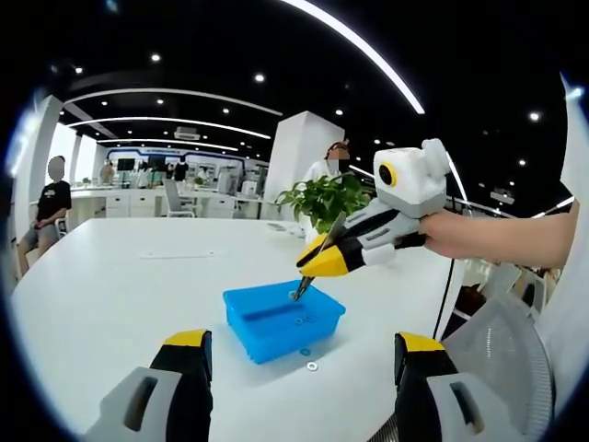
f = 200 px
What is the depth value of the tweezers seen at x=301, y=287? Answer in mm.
225mm
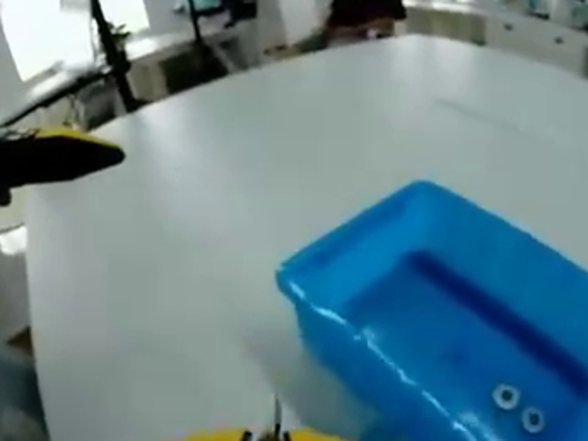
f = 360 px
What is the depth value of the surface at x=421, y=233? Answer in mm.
234mm
